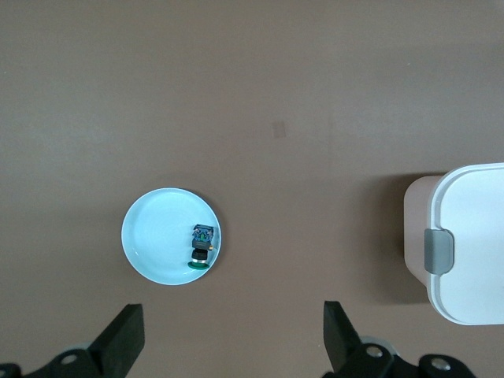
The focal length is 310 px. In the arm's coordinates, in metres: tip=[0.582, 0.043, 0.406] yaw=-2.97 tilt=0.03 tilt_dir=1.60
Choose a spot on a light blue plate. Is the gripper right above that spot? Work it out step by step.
Light blue plate: pixel (160, 220)
Where the gripper would land: (250, 200)
Error right in the image ≈ -0.171 m
Error up in the image ≈ -0.035 m
Image right, in the arm's axes = (cos(yaw), sin(yaw)) = (cos(-2.97), sin(-2.97)) = (-0.985, -0.171)
Image up, in the arm's axes = (-sin(yaw), cos(yaw)) = (0.171, -0.985)
Move = error right × image right + error up × image up = -0.171 × (-0.985, -0.171) + (-0.035) × (0.171, -0.985) = (0.162, 0.064) m
Goal = tip + move = (0.582, 0.043) + (0.162, 0.064) = (0.744, 0.107) m
Distance to move = √(0.162² + 0.064²) = 0.174 m
Lined up (within 0.02 m)? 0.174 ≥ 0.02, so no
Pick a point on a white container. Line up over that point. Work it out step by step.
White container: pixel (453, 210)
Where the gripper would land: (250, 200)
Error right in the image ≈ 0.286 m
Error up in the image ≈ 0.000 m
Image right, in the arm's axes = (cos(yaw), sin(yaw)) = (cos(-2.97), sin(-2.97)) = (-0.985, -0.171)
Image up, in the arm's axes = (-sin(yaw), cos(yaw)) = (0.171, -0.985)
Move = error right × image right + error up × image up = 0.286 × (-0.985, -0.171) + 0.000 × (0.171, -0.985) = (-0.282, -0.049) m
Goal = tip + move = (0.582, 0.043) + (-0.282, -0.049) = (0.300, -0.006) m
Distance to move = √((-0.282)² + (-0.049)²) = 0.286 m
Already lined up (within 0.02 m)? 0.286 ≥ 0.02, so no
